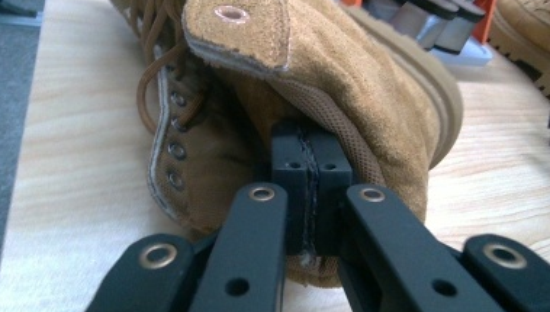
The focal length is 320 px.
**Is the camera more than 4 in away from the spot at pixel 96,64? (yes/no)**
Yes.

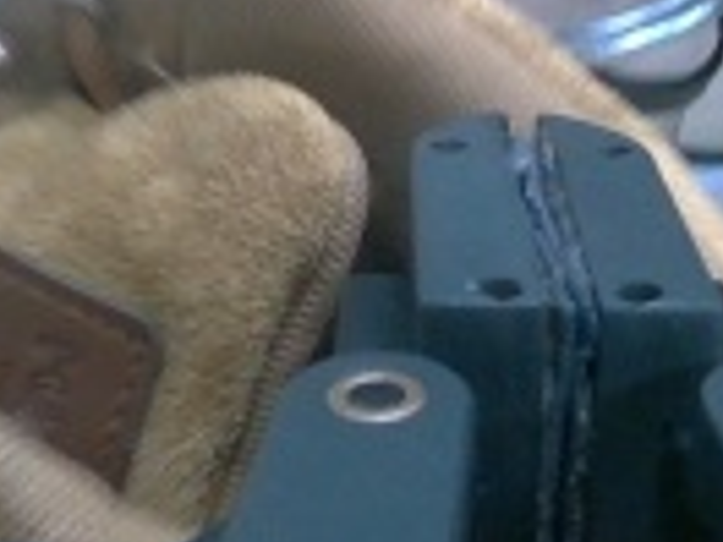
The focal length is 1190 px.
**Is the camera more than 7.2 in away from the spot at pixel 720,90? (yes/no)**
Yes.

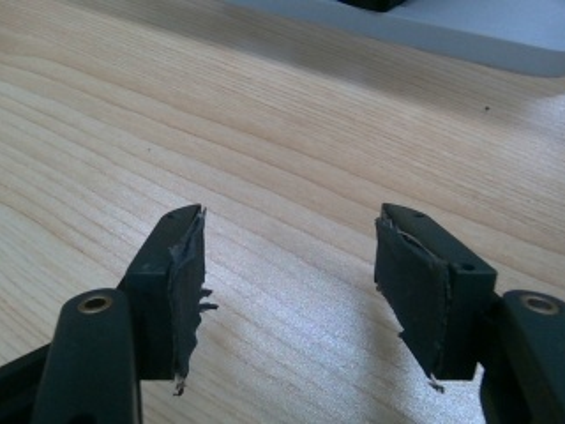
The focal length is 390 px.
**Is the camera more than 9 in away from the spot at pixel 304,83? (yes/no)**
No.

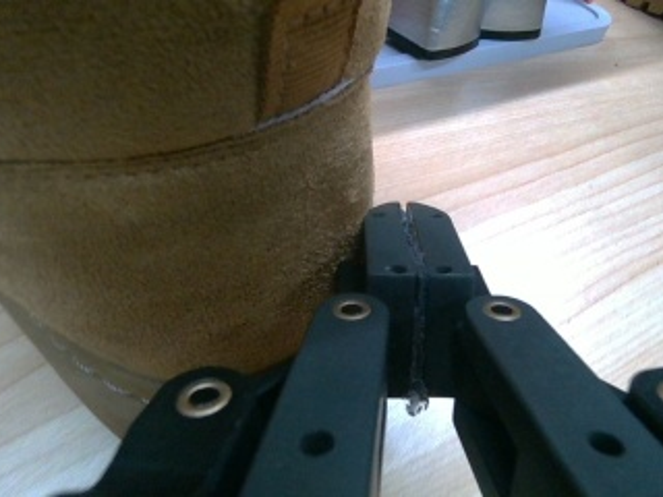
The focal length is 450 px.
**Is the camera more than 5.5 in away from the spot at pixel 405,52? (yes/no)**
Yes.

